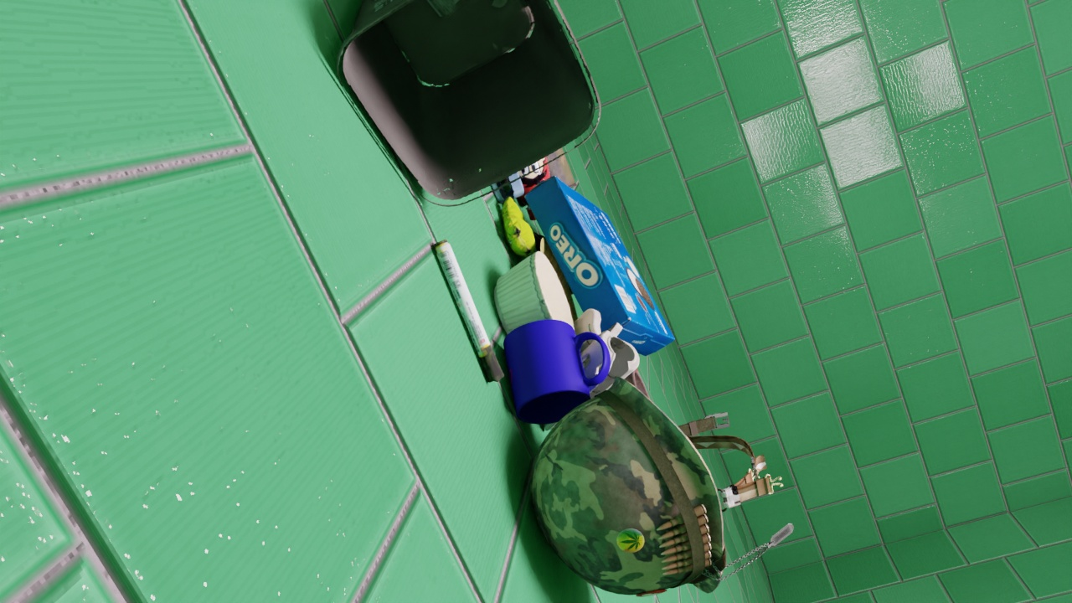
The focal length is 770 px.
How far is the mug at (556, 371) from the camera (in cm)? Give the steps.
Opposite edges: (505, 363), (610, 363)
Real size ≈ 11.0 cm
Apparent size = 610 - 505 = 105 px
Distance = focal length · real size / apparent size = 770 · 11.0 / 105 = 80.7 cm
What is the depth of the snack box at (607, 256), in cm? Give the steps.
Opposite edges: (550, 178), (645, 355)
Real size ≈ 28.4 cm
Apparent size = √((645 - 550)² + (355 - 178)²) = 201 px
Distance = focal length · real size / apparent size = 770 · 28.4 / 201 = 108.8 cm
